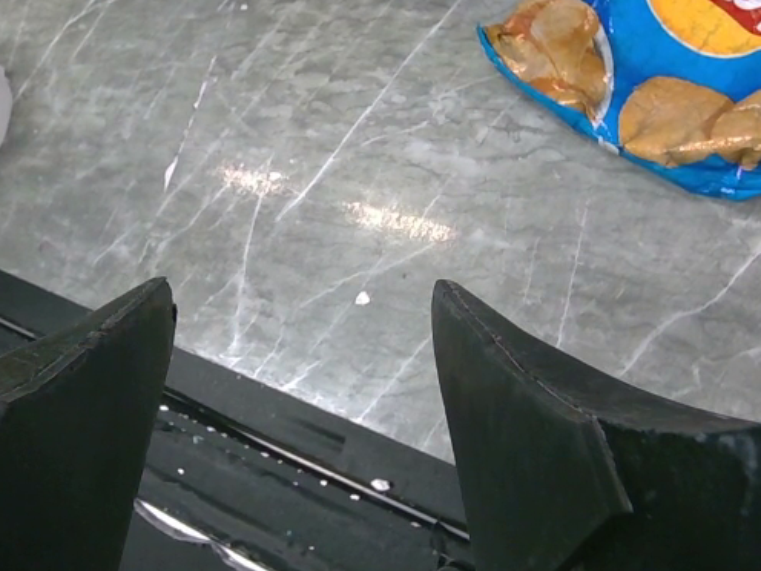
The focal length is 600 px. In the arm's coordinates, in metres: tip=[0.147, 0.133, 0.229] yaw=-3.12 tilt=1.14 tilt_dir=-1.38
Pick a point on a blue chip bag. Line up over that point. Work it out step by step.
Blue chip bag: at (655, 39)
Going straight down, the gripper lands at: (452, 337)
Gap right in the image ≈ 0.122 m
Gap up in the image ≈ 0.157 m
Image right, in the arm's axes = (cos(yaw), sin(yaw)) = (cos(-3.12), sin(-3.12)) = (-1.000, -0.022)
Image up, in the arm's axes = (-sin(yaw), cos(yaw)) = (0.022, -1.000)
Move = gap right × image right + gap up × image up = 0.122 × (-1.000, -0.022) + 0.157 × (0.022, -1.000) = (-0.119, -0.160) m
Goal = tip + move = (0.147, 0.133) + (-0.119, -0.160) = (0.028, -0.027) m
Length of the move = √((-0.119)² + (-0.160)²) = 0.199 m
Lined up before the move (within 0.02 m)? 0.199 ≥ 0.02, so no
